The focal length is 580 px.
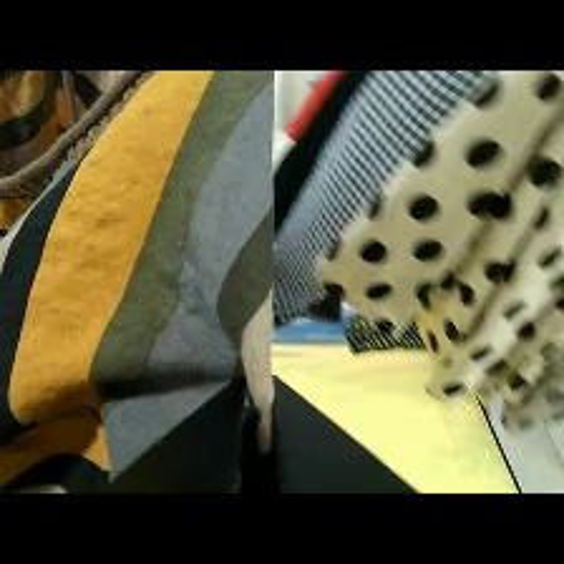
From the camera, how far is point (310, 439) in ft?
0.391

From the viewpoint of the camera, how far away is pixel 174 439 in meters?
0.120

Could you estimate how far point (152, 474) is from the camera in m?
0.103

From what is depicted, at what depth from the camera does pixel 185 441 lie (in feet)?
0.391

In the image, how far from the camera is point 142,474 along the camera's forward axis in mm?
104

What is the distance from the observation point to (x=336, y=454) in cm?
11.3

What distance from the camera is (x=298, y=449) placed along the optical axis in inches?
4.62

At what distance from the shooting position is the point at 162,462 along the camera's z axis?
0.357 ft

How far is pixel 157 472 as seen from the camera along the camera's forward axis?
104 mm
